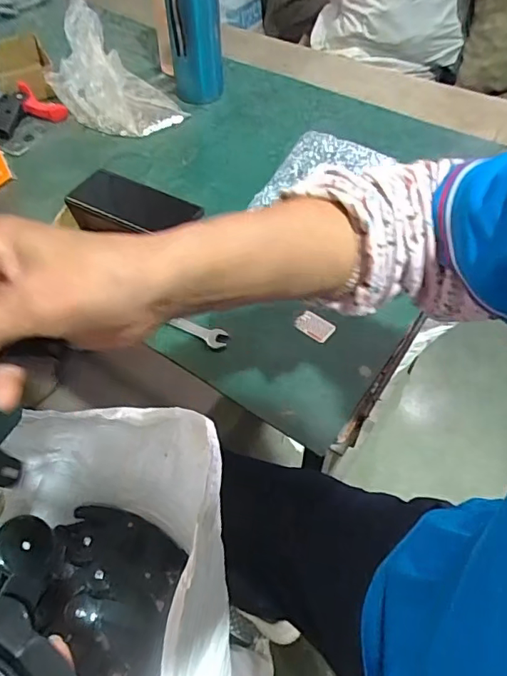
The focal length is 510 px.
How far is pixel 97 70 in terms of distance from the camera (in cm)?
71.0

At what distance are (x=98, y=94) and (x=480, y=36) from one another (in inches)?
40.45

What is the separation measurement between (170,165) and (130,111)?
0.344 ft

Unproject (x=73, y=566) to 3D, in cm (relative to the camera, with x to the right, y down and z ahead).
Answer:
(-19.6, 24.9, 55.0)

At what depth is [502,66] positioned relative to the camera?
1327 mm

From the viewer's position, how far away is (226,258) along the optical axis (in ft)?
0.87

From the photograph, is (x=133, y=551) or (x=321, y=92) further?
(x=321, y=92)

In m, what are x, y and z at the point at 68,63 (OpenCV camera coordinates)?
(-0.255, -0.377, 0.700)

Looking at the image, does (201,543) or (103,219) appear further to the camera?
(103,219)

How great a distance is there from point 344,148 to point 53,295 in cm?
54.8

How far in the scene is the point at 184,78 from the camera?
760 millimetres

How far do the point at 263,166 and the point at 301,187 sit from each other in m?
0.47

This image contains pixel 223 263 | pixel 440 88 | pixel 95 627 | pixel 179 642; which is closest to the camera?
pixel 223 263

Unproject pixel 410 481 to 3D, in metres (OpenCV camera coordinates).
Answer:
(0.373, 0.343, 1.236)

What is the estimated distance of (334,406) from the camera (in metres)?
0.51

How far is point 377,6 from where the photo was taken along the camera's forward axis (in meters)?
1.29

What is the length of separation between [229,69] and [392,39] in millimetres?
737

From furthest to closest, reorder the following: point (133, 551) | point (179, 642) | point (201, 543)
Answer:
point (133, 551), point (201, 543), point (179, 642)

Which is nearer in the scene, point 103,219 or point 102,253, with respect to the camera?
point 102,253

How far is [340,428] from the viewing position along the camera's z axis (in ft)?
1.65

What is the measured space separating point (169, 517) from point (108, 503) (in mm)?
97

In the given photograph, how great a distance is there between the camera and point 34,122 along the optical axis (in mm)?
713

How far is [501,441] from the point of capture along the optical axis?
125.1 cm
